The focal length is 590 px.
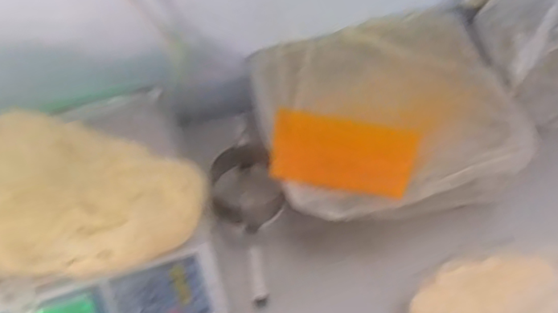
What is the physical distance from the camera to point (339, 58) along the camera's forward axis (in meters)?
0.828

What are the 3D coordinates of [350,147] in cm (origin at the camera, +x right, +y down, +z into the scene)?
(9.0, -1.2, 74.7)

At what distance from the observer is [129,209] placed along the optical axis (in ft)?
2.063

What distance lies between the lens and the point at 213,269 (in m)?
0.699

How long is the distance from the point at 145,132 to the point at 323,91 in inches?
9.55

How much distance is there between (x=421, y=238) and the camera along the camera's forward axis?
0.796m

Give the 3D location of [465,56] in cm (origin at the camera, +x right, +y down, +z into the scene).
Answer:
(26.2, -14.0, 82.4)

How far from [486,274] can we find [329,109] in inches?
11.15

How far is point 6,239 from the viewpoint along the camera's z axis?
58.4cm

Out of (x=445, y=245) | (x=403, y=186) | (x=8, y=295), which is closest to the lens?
(x=8, y=295)

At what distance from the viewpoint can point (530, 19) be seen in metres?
0.781

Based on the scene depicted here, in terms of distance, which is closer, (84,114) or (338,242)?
(84,114)

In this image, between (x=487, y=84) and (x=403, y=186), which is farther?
(x=487, y=84)

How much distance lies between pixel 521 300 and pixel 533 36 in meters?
0.355

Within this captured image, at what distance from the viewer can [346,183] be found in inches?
28.56

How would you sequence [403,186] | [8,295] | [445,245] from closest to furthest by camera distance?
[8,295] < [403,186] < [445,245]

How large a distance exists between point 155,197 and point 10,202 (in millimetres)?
146

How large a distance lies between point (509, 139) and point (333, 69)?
0.250m

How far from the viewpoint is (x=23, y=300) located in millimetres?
603

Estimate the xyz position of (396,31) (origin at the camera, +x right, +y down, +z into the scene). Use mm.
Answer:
(171, -181, 853)

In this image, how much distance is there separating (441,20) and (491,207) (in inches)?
11.10

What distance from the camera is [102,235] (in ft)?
2.025

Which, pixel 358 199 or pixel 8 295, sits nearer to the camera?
pixel 8 295
